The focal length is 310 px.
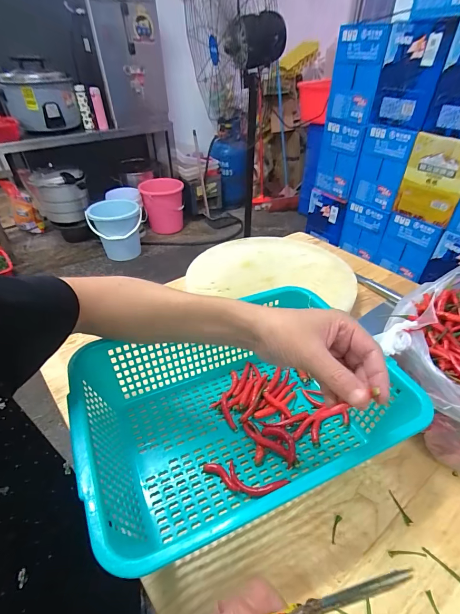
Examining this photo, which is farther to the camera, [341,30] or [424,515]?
[341,30]

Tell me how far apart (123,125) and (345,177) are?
171.0 centimetres

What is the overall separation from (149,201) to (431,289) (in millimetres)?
2507

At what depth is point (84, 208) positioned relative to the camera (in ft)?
7.978

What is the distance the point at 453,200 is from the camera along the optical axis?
3.925 ft

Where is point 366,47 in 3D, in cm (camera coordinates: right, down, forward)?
(50.9, -93.6, 132.6)

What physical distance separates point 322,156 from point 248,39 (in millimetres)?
553

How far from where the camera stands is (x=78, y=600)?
0.303 metres

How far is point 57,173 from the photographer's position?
7.616ft

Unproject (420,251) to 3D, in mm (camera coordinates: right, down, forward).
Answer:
(793, -207, 1350)

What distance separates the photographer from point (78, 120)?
7.739 feet

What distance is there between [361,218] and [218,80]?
1584 mm

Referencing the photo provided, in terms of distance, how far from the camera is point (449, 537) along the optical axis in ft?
1.074

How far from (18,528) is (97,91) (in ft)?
8.671

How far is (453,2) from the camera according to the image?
106.7 centimetres

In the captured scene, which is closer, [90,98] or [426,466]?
[426,466]

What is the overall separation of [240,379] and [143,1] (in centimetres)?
257.9

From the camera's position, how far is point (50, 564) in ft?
0.983

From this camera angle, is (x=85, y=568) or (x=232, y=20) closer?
(x=85, y=568)

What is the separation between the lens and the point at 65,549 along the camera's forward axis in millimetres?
320

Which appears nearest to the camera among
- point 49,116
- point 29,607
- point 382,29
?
point 29,607

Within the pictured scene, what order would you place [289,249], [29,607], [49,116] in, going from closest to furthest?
[29,607] → [289,249] → [49,116]

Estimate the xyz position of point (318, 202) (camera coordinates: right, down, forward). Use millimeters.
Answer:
(453, -504, 1699)
